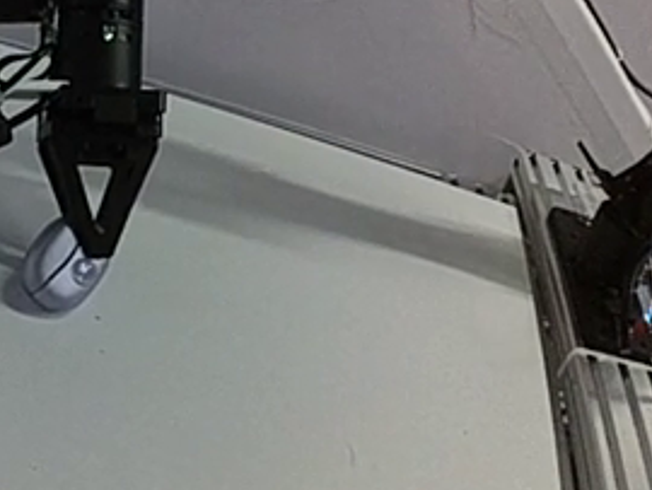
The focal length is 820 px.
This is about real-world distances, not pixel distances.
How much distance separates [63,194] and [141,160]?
5.2cm

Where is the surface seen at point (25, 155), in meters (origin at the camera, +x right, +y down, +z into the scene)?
(-0.241, -0.072, 0.625)

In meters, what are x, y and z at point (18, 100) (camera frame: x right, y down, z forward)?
(-0.193, -0.092, 0.485)

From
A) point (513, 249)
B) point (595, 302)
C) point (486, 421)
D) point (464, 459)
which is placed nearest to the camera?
point (464, 459)

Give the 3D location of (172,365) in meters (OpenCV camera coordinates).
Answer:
(-0.093, 0.075, 0.495)

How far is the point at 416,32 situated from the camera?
2.618ft

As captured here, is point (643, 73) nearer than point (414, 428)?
No

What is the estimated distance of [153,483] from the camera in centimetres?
42.1

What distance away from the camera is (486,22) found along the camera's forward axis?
79.2cm

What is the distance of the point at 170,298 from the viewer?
21.46 inches

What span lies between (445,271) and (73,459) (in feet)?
1.197

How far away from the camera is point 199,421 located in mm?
466

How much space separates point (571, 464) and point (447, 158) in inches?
16.33

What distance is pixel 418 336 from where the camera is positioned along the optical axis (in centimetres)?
59.7

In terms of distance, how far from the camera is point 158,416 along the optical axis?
18.09 inches

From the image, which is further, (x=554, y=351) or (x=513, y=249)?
(x=513, y=249)

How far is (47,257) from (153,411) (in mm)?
121

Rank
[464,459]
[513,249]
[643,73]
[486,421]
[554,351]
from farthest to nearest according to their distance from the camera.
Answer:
[643,73] > [513,249] > [554,351] > [486,421] > [464,459]

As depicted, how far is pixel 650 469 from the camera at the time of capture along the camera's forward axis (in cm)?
54.7

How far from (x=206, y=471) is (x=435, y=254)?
0.322 meters

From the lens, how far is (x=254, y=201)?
67.5cm

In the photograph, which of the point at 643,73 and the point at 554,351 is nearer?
the point at 554,351

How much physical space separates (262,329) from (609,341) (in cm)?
29.5
